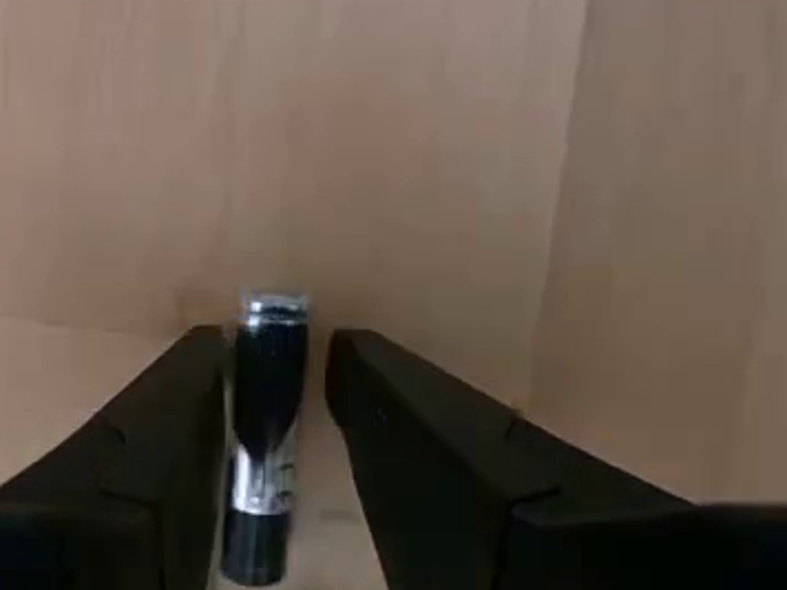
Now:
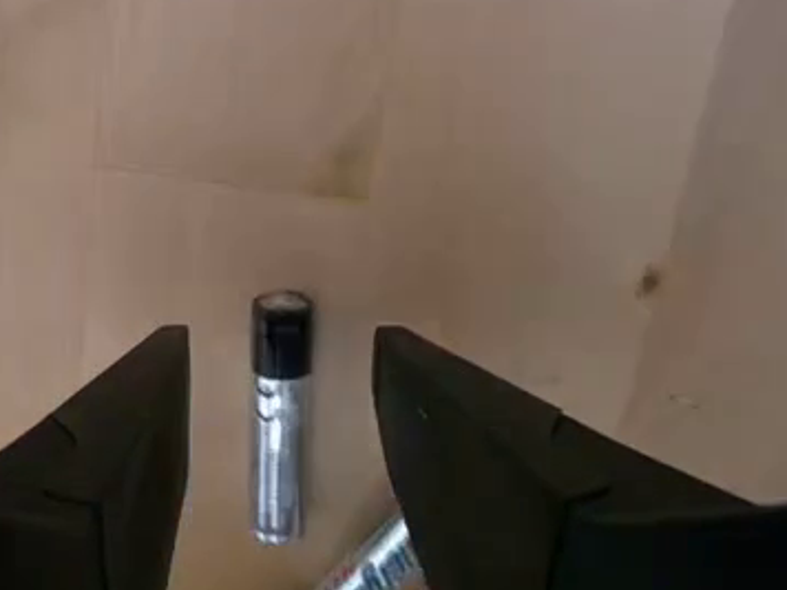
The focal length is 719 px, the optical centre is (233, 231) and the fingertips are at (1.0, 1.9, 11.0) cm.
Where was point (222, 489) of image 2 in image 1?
out of view
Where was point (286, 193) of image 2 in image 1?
[126, 334]
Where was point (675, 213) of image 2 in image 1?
[534, 346]
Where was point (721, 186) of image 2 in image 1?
[582, 316]
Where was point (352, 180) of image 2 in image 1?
[193, 320]
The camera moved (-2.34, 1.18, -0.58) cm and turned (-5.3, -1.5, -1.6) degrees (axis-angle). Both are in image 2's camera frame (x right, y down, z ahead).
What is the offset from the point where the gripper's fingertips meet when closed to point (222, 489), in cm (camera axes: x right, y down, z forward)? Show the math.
Match in image 1: out of view, so can't triangulate
Depth ≈ 13.6 cm
Right of the camera = (x - centre x) × depth / focal length = (222 - 233) × 13.6 / 719 = -0.2 cm
Down from the camera = (y - centre y) × depth / focal length = (489 - 231) × 13.6 / 719 = 4.9 cm
Offset = (right, down, depth) - fingertips = (-0.2, 4.9, 13.6) - (1.0, 1.9, 11.0) = (-1.2, 3.0, 2.6) cm
Would the fingertips close on that exact spot? no
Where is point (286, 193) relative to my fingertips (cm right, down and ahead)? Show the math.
Match in image 1: (126, 334)
Lens distortion: small
With the camera's turn undone = (126, 334) rotated by (5.3, 1.5, 1.6) degrees = (144, 264)
Parallax in x = 144 - 286 = -142 px
Pixels from centre = 144 - 233 = -89 px
Depth = (focal length × move right - pixels from centre × move ahead) / parallax = (719 × (-2.34) - (-89) × (-0.58)) / (-142) = (-1682.46 - 51.62) / (-142) = -1734.08 / (-142) = 12.2 cm
Right of the camera = (x - centre x) × depth / focal length = (286 - 233) × 12.2 / 719 = 0.9 cm
Down from the camera = (y - centre y) × depth / focal length = (193 - 231) × 12.2 / 719 = -0.6 cm
Offset = (right, down, depth) - fingertips = (0.9, -0.6, 12.2) - (1.0, 1.9, 11.0) = (-0.1, -2.5, 1.2) cm
Would the fingertips close on that exact spot? no
